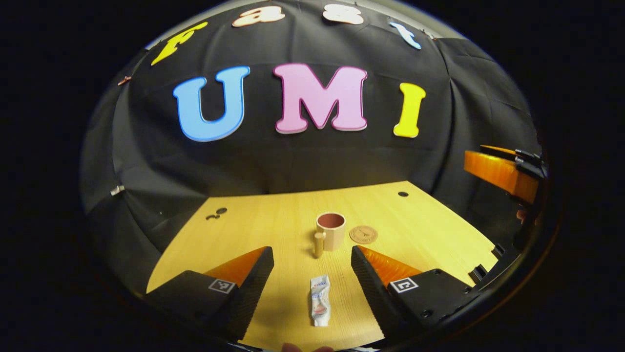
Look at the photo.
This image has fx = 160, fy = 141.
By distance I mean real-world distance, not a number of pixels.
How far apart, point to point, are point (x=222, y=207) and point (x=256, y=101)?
approximately 50.9 cm
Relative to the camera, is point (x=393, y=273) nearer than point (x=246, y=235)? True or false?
true
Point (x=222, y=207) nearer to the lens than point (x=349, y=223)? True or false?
false
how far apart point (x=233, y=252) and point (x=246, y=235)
approximately 8.5 cm
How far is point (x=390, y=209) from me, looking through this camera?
approximately 55.3 cm
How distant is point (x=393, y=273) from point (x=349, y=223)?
approximately 43.8 cm
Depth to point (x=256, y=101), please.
approximately 47.4 cm
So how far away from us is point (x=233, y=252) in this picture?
approximately 37.1 cm
